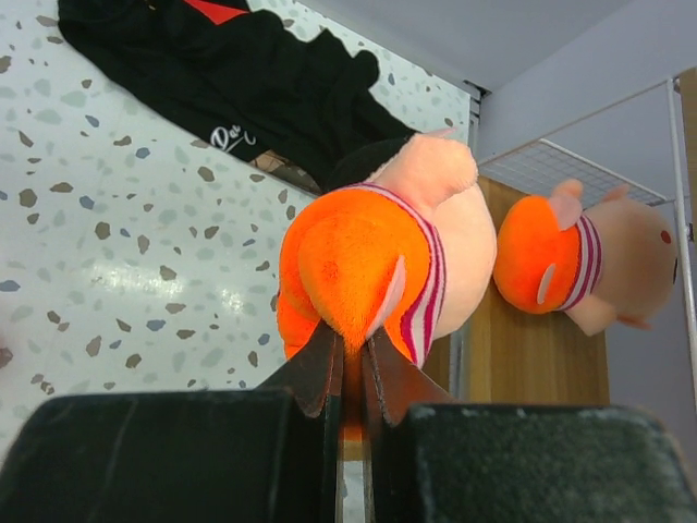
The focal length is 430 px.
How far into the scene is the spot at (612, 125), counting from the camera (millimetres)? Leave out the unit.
569
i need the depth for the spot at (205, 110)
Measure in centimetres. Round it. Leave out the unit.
51
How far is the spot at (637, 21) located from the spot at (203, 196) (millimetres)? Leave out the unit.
625
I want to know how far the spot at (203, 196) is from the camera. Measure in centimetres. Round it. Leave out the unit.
50
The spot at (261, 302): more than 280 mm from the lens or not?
Yes
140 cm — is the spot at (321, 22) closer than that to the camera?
Yes
